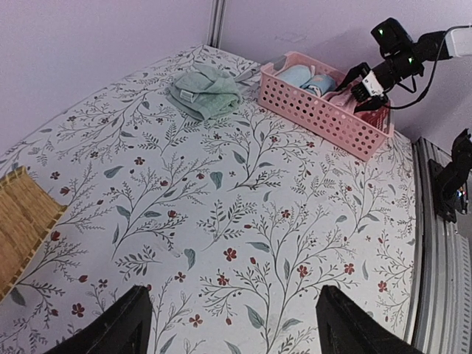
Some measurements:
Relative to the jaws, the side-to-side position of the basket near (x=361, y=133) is 24.3 cm right.
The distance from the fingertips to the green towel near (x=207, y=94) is 41.4 cm.
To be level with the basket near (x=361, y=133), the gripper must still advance 36.5 cm.
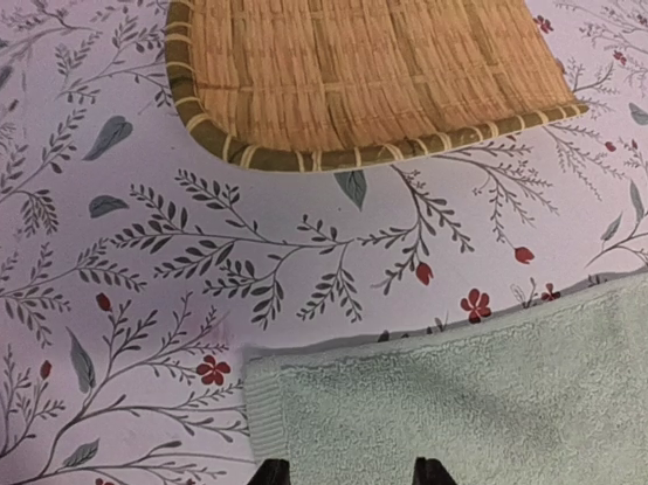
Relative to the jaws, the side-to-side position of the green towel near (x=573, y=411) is 12.2 cm right.
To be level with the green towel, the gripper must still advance 7.4 cm.
